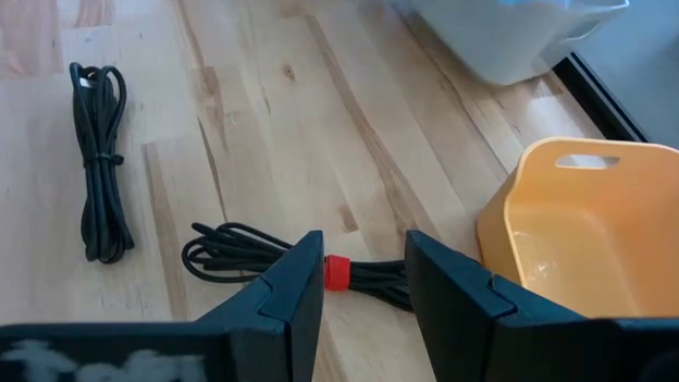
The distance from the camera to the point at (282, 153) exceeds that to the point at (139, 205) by 36 mm.
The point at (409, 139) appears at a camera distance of 299 mm.
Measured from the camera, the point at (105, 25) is 297 mm away.
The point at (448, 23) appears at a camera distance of 316 mm.
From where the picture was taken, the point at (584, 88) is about 351 mm away.
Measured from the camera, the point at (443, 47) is 357 mm away.
